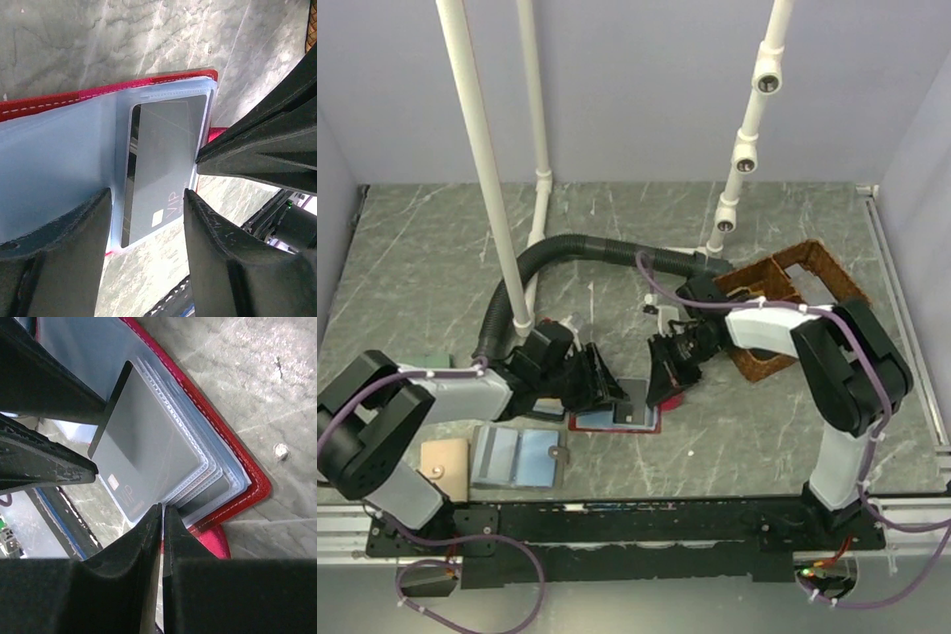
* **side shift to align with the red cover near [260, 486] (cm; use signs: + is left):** -4.0
